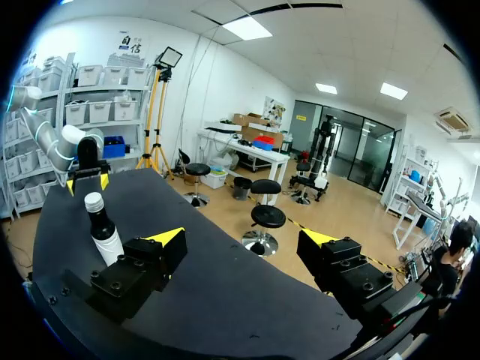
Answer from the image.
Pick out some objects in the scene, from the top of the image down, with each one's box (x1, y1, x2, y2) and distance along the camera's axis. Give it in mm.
white storage bin: [128, 68, 148, 86], 1234 mm
white storage bin: [114, 100, 137, 121], 1275 mm
white desk: [197, 129, 290, 206], 1798 mm
blue plastic bin: [103, 136, 125, 159], 1319 mm
black round stool: [178, 149, 211, 207], 2002 mm
white storage bin: [201, 172, 227, 189], 2443 mm
black trash can: [233, 177, 252, 201], 2252 mm
black round stool: [242, 179, 286, 256], 1494 mm

